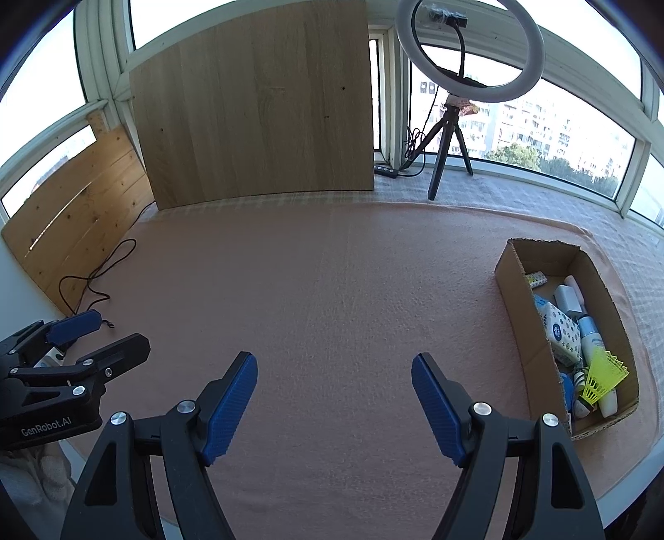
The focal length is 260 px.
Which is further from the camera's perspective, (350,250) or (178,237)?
(178,237)

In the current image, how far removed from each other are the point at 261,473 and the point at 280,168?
50.1cm

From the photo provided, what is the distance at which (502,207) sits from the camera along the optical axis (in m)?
0.425

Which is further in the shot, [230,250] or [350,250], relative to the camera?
[230,250]

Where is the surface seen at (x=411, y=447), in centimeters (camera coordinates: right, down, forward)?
(7.4, 15.0, 20.0)

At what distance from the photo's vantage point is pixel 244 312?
0.317 metres

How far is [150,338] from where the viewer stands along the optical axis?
29.9cm

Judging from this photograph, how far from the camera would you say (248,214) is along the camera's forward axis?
0.465m

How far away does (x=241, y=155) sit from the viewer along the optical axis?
45.1 cm

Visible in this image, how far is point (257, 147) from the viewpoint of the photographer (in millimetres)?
437

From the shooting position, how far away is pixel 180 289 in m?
0.355

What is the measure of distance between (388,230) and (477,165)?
0.374 metres

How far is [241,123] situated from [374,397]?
0.514m

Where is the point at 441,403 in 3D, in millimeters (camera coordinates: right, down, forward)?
(37, 39, 76)

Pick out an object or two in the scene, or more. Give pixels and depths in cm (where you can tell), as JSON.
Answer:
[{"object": "crowded brown cardboard box", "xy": [513, 290], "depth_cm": 26.0}, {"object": "yellow plastic shuttlecock", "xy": [601, 374]}, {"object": "pink cloth-covered worktop", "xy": [332, 270], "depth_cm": 35.0}]

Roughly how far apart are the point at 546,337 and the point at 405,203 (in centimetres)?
33.0

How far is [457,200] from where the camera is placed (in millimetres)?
448

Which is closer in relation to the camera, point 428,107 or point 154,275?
point 154,275
